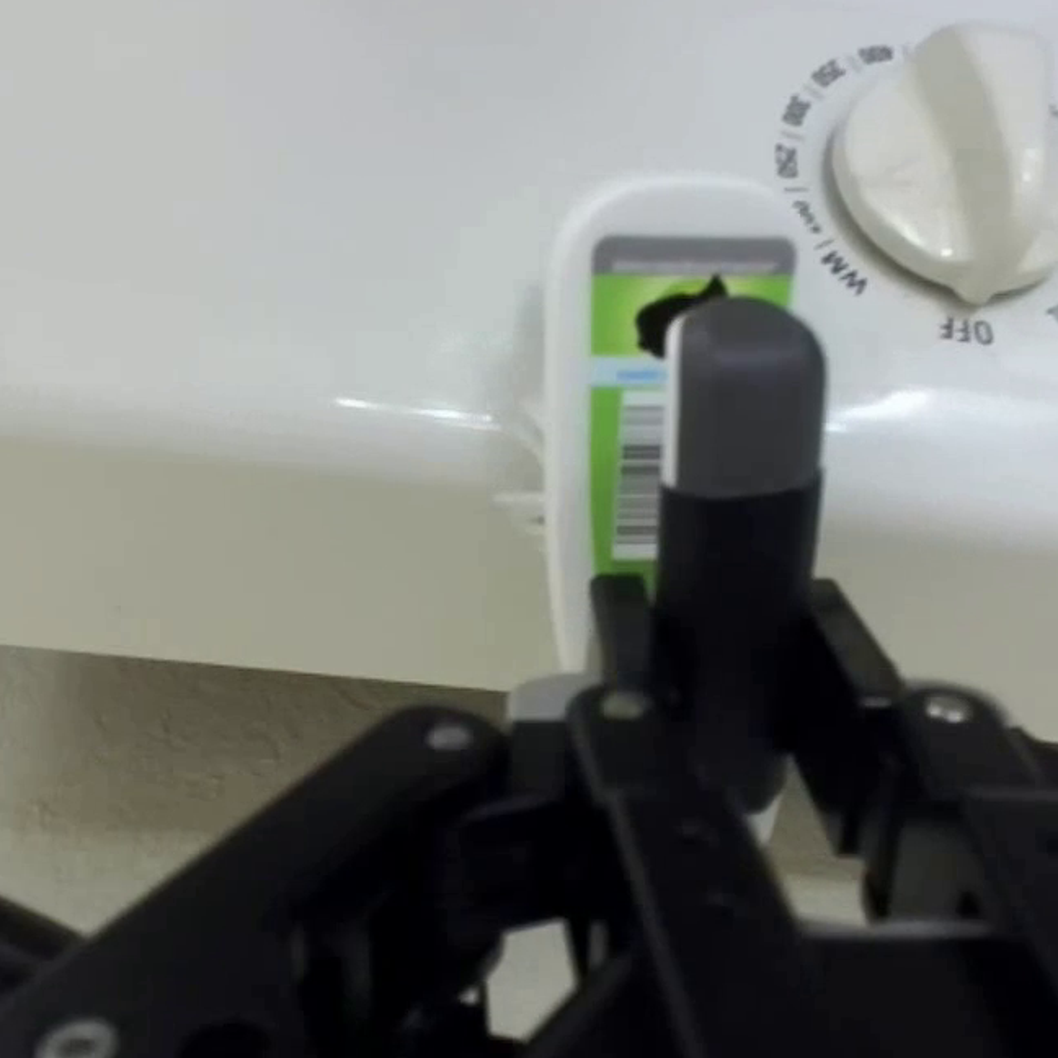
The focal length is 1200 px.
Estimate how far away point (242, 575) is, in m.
0.221
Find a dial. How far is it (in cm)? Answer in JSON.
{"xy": [954, 157], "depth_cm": 21.7}
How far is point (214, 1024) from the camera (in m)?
0.085
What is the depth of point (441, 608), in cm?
22.9
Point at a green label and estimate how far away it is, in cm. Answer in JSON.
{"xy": [657, 276], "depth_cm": 16.5}
